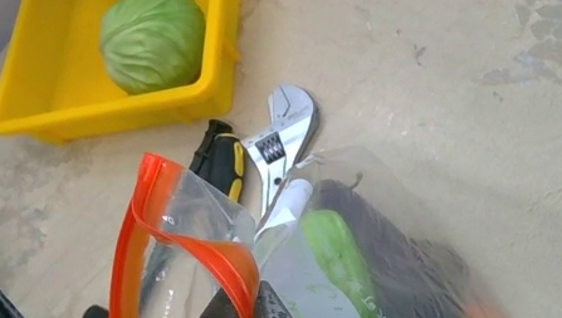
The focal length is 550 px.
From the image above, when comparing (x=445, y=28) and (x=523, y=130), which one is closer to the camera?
(x=523, y=130)

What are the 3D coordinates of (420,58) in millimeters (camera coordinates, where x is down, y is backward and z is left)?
(-79, -433, -109)

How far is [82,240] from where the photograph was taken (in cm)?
49.2

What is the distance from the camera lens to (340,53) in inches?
18.29

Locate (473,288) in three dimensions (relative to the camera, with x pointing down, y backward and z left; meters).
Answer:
(0.083, -0.356, -0.123)

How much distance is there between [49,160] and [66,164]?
2.3 cm

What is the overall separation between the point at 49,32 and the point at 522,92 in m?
0.473

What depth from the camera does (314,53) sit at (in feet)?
1.554

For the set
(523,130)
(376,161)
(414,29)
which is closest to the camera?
(523,130)

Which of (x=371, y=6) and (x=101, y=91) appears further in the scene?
(x=101, y=91)

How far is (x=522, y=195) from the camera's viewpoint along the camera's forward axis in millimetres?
367

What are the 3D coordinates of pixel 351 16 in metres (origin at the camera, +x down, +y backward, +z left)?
(-0.123, -0.475, -0.060)

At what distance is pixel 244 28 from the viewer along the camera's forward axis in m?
0.515

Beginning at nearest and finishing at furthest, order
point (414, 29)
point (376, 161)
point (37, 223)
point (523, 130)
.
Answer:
1. point (523, 130)
2. point (376, 161)
3. point (414, 29)
4. point (37, 223)

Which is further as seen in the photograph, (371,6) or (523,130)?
(371,6)

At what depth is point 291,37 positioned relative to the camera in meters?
0.491

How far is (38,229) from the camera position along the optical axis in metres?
0.518

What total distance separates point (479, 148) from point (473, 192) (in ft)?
0.108

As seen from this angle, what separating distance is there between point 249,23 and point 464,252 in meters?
0.285

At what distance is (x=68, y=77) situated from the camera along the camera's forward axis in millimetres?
583

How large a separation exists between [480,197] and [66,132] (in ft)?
1.227

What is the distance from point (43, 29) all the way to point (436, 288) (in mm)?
477

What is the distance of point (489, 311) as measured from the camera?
0.347m
